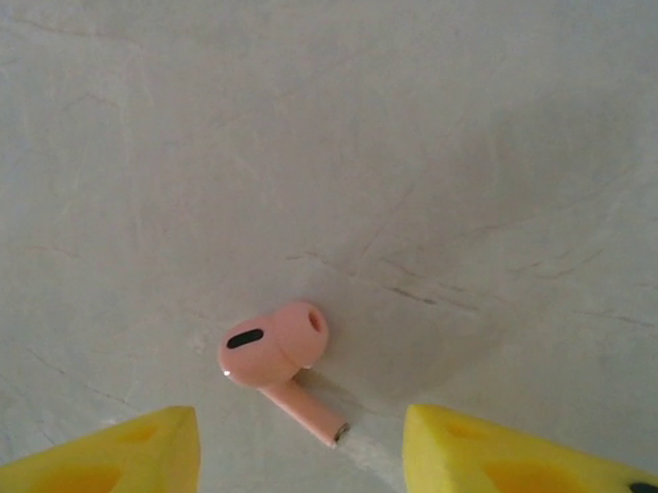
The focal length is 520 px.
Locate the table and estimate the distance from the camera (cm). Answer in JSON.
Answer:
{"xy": [271, 78], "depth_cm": 10.7}

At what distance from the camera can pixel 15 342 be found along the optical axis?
0.477 ft

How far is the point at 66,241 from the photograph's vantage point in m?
0.133

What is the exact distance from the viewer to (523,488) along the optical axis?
7.4 cm

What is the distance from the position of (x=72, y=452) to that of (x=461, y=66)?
89mm

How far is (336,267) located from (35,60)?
0.095 meters

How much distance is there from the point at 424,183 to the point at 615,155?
1.23 inches

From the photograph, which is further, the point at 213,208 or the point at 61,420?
the point at 61,420

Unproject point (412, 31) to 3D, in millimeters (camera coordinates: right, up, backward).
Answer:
(15, 40, -96)

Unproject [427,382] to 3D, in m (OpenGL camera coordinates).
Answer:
(0.019, -0.027, -0.106)

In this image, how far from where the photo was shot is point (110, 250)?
128mm

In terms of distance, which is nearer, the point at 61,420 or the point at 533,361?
the point at 533,361

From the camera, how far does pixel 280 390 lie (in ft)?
0.370

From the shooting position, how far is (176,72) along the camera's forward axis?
114mm

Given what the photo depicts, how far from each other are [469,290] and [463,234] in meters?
0.011

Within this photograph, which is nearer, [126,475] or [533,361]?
[126,475]

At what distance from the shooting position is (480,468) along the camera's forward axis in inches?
2.74

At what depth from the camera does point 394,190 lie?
10.2cm
